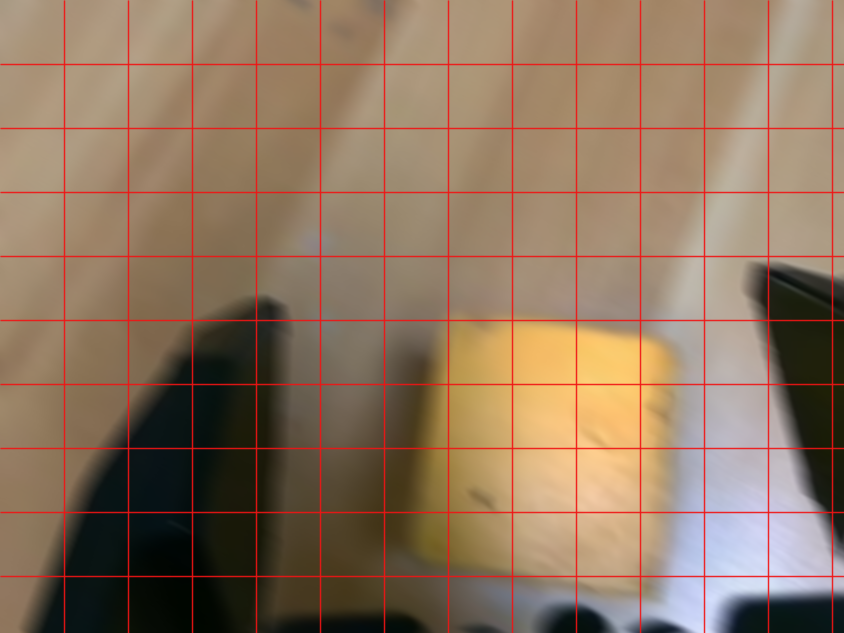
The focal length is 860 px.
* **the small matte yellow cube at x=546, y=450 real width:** 4.0 cm
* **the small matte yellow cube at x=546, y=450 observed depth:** 14.1 cm
